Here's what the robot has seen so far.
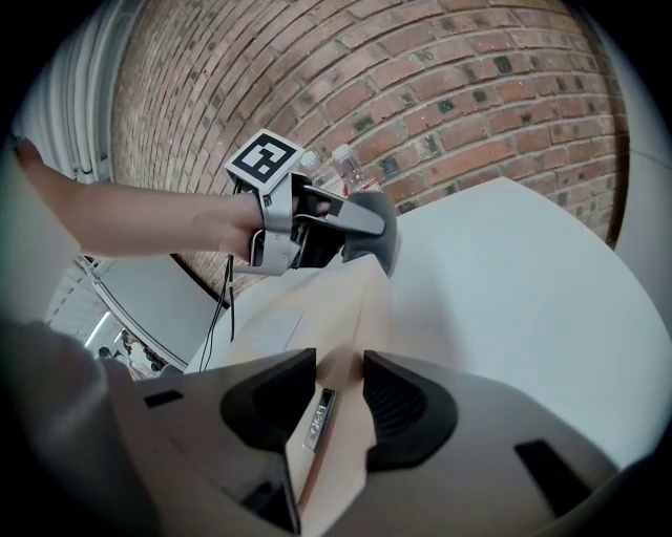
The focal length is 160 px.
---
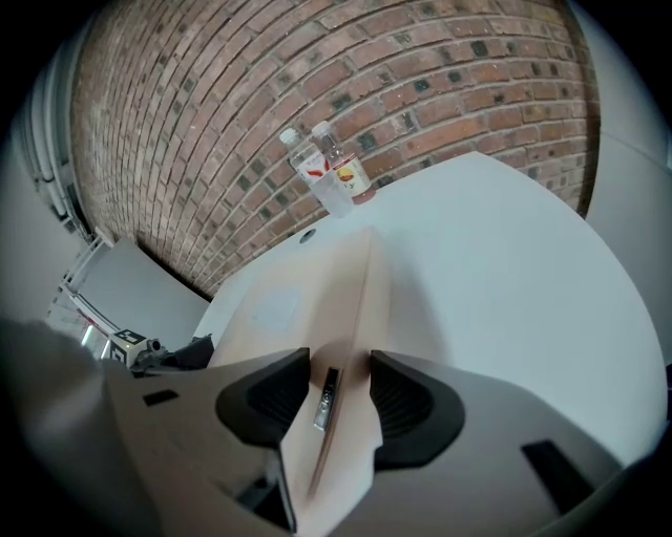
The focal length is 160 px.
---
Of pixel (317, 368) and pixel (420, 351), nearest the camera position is pixel (317, 368).
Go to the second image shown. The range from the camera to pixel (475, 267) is 139mm.
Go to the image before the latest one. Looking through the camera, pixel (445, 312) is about 148mm away.
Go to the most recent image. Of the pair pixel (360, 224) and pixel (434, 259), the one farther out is pixel (360, 224).
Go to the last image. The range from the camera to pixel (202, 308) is 908mm.
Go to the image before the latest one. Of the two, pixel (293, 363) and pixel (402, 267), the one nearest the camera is pixel (293, 363).
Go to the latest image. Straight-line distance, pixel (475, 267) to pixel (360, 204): 297mm.
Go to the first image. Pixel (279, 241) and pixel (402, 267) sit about 179mm from each other.
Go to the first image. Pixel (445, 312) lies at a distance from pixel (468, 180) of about 341mm.
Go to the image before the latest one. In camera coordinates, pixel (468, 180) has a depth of 276mm.
